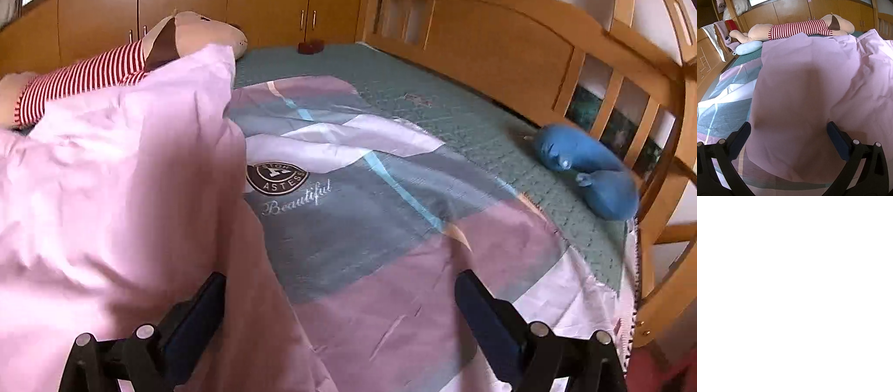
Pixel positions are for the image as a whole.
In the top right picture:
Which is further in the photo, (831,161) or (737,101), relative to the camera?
(737,101)

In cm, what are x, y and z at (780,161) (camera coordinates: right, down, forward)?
(-1.7, 8.3, 9.9)

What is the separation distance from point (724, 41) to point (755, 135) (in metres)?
0.897

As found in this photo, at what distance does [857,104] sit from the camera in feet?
0.402

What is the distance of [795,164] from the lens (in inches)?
3.78

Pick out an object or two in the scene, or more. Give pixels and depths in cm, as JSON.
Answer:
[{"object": "large pink cloth", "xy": [803, 90], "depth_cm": 14.5}, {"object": "light blue pillow", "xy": [749, 47], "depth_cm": 64.5}, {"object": "red-striped shirt", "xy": [798, 28], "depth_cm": 63.6}]

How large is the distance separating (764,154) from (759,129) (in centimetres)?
3.6

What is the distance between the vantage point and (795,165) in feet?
0.315

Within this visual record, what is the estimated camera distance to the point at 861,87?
0.136m

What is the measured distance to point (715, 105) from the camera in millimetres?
295

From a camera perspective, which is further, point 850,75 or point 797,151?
point 850,75

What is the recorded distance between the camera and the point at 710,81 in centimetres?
45.2

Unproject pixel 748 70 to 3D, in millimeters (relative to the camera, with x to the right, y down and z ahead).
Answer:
(-241, -146, 424)

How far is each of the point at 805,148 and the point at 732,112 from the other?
26.3 centimetres

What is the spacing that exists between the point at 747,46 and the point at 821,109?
0.816 meters

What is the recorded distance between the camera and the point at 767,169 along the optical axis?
9.5 centimetres

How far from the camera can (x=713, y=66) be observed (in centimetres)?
47.3
